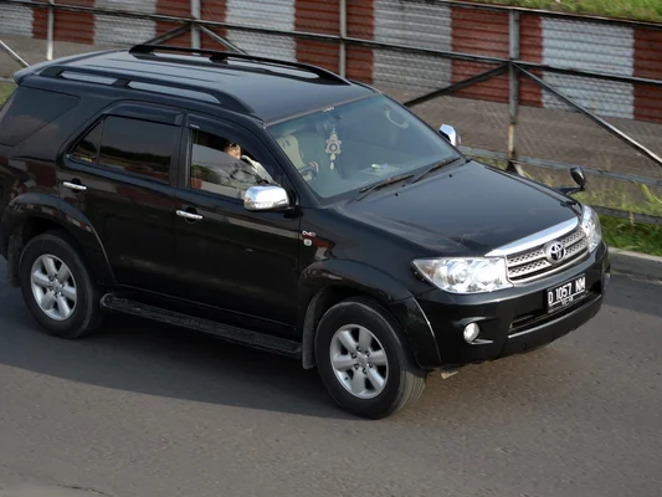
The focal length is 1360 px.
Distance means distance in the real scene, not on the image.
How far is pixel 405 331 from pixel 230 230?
4.36ft

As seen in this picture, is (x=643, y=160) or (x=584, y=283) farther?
(x=643, y=160)

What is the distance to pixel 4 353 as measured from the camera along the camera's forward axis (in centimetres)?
895

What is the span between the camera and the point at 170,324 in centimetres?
850

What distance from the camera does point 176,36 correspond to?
45.8ft

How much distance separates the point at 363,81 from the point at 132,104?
4.41m

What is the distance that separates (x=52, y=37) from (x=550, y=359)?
8396mm

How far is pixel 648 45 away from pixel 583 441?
4.48 meters

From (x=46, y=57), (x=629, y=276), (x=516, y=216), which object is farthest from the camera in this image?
(x=46, y=57)

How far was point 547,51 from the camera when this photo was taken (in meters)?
11.3

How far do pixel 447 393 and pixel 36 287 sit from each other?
9.72ft

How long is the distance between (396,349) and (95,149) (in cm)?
264

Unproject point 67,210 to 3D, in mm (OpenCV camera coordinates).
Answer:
(-1700, -245, 8828)

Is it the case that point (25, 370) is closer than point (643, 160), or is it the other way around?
point (25, 370)

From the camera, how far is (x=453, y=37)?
1184cm

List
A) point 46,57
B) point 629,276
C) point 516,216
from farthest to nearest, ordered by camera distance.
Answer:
point 46,57
point 629,276
point 516,216

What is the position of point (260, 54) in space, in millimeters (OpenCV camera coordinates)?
(-695, -1909, 13413)

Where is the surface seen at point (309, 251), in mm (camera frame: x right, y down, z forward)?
(-118, 17, 7661)

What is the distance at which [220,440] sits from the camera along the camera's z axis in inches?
293

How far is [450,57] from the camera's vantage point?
11.9 meters

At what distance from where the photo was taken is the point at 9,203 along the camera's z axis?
362 inches

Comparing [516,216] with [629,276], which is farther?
[629,276]

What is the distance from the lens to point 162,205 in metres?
8.31
